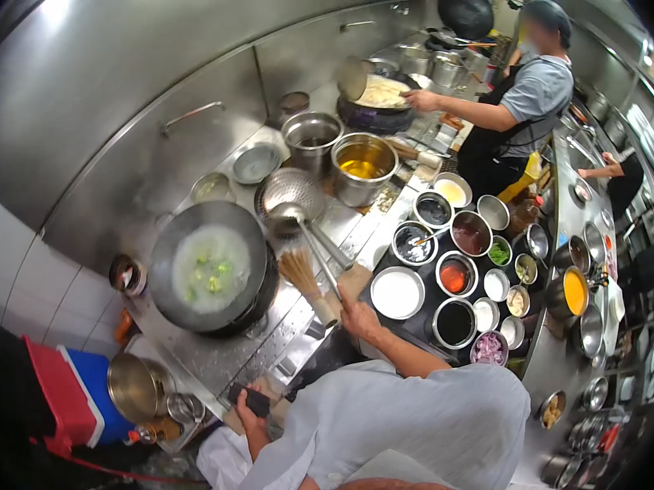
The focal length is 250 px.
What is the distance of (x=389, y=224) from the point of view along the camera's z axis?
3.193 feet

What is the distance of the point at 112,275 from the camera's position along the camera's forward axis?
733mm

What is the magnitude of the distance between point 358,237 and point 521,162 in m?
0.868

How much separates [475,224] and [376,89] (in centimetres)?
82.8

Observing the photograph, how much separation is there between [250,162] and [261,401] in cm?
92.5

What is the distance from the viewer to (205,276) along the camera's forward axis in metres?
0.754

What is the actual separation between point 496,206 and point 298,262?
0.808m

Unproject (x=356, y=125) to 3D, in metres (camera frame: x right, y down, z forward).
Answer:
(0.144, -0.571, 1.101)

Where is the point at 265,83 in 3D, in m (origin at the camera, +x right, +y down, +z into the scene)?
(-0.288, -0.765, 0.987)

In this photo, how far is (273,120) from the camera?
3.815ft

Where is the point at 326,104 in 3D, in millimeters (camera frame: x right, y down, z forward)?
(4, -730, 1161)

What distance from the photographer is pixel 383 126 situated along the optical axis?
1.118 meters

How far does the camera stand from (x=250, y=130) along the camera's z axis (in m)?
1.112

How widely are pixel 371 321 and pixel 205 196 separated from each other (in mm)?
810

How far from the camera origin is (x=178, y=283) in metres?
0.725

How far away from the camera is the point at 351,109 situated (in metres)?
1.072

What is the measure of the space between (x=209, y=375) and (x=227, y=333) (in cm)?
17.4

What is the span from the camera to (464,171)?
3.656ft
